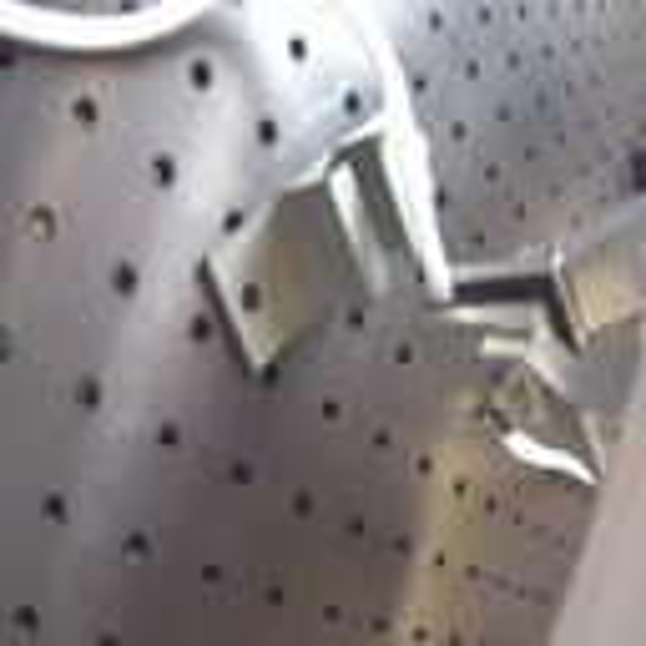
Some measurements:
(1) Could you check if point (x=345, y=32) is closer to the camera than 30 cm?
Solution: Yes.
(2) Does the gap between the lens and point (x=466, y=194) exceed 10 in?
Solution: No.
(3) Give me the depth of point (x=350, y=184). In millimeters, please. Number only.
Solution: 138
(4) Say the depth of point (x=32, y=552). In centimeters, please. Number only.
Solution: 11.8
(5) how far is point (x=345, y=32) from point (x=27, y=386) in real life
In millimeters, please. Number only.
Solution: 129
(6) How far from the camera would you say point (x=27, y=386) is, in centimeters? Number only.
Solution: 11.7
